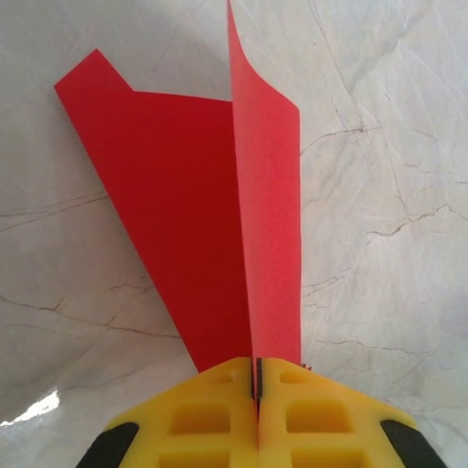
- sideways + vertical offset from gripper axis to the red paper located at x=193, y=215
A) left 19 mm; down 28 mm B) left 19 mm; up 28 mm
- B
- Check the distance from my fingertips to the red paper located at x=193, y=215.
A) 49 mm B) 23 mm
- A
